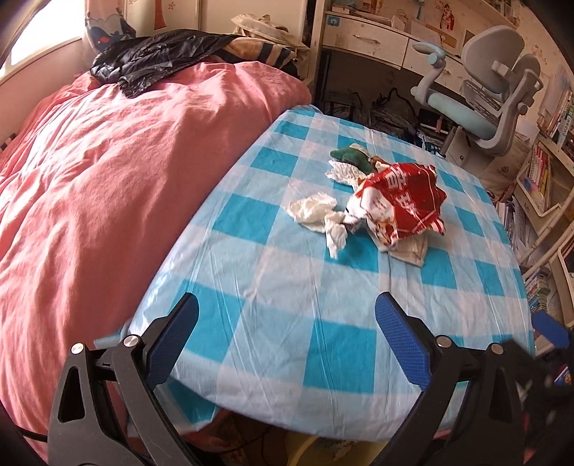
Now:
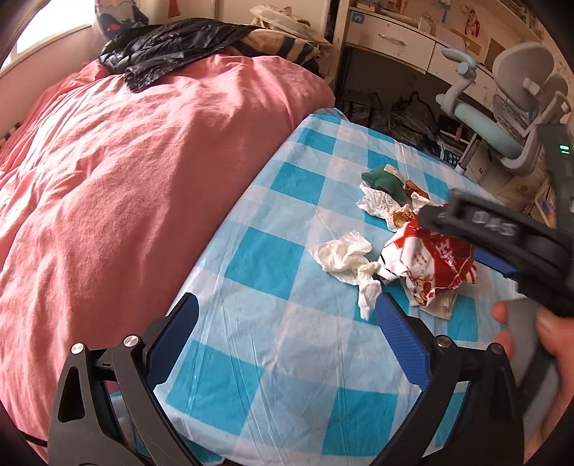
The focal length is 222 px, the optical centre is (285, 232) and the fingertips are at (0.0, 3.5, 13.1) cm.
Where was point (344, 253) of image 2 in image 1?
[312, 206]
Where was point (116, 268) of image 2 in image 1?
[121, 224]
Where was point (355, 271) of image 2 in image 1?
[323, 220]
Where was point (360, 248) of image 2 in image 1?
[325, 203]
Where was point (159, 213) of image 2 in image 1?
[158, 183]
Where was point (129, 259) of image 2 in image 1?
[133, 217]
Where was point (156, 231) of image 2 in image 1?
[156, 196]
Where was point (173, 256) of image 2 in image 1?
[169, 217]
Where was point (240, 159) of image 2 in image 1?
[225, 145]
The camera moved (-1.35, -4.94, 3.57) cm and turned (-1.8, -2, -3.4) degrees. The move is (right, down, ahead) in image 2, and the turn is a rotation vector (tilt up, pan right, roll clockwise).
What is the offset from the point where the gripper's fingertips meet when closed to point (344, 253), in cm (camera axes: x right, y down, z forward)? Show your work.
In image 1: (312, 206)
Lens distortion: small
Without the rotation = (312, 206) rotated by (1.8, 2, 3.4) degrees = (322, 201)
Disparity in y = 201 - 253 = -52 px
Pixels from centre = 201 - 232 = -31 px
Depth = (focal length * move down - pixels from centre * move ahead) / disparity = (222 * (-4.94) - (-31) * 3.57) / (-52) = (-1096.68 - (-110.67)) / (-52) = -986.01 / (-52) = 19.0 cm
Right of the camera: about 5.2 cm
Down from the camera: about 1.8 cm
From the fingertips = (right, down, depth) - fingertips = (5.2, 1.8, 19.0) - (0.0, 3.5, 13.1) = (5.2, -1.7, 5.9) cm
Between the fingers? no
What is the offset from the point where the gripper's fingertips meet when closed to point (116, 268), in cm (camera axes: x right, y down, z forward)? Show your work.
In image 1: (121, 224)
Lens distortion: too large to triangulate
Estimated depth: about 13.3 cm
Right of the camera: about -13.2 cm
Down from the camera: about 2.8 cm
From the fingertips = (right, down, depth) - fingertips = (-13.2, 2.8, 13.3) - (0.0, 3.5, 13.1) = (-13.2, -0.7, 0.2) cm
Between the fingers? no
